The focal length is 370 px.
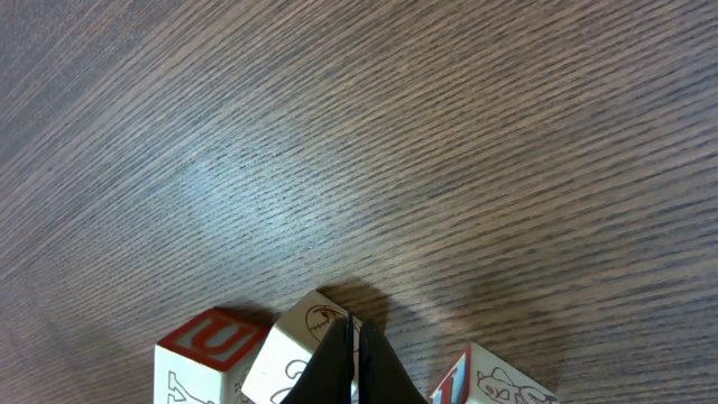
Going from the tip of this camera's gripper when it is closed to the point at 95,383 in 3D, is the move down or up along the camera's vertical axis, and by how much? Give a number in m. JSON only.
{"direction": "down", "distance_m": 0.059}

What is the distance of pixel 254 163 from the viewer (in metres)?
0.13

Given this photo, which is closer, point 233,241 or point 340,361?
point 340,361

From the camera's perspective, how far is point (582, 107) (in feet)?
0.32

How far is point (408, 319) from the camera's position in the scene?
0.12 m

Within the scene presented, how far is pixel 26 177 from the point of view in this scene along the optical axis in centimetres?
17.7

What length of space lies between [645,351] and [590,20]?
3.65 inches

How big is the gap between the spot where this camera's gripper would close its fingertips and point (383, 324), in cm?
3.5

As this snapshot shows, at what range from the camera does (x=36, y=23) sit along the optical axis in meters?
0.16

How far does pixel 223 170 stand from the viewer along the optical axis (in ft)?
0.45

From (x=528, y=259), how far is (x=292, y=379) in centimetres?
7.9

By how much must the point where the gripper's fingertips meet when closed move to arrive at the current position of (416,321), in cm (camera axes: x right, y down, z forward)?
(2.1, 0.6, 2.8)

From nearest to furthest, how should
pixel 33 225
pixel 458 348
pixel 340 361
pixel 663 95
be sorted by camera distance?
pixel 340 361
pixel 663 95
pixel 458 348
pixel 33 225

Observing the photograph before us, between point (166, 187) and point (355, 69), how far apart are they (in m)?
0.09

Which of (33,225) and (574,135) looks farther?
(33,225)

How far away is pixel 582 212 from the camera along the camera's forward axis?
0.10 meters

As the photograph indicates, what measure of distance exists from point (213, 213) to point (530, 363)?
4.86 inches

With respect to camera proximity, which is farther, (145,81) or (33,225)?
(33,225)

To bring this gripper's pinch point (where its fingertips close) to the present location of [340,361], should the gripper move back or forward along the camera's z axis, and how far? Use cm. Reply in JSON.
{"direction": "back", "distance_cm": 2.6}

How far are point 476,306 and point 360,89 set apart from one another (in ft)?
0.26

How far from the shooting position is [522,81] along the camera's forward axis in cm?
10.1

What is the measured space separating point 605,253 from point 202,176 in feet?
0.45

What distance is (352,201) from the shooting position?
12.4cm

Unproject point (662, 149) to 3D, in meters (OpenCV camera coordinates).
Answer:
(0.080, -0.013, 0.093)

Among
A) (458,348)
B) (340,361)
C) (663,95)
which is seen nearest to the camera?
(340,361)

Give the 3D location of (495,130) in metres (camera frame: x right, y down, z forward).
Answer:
(0.041, -0.020, 0.106)

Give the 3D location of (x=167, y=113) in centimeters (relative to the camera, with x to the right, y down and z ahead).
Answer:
(-7.4, -3.4, 14.3)
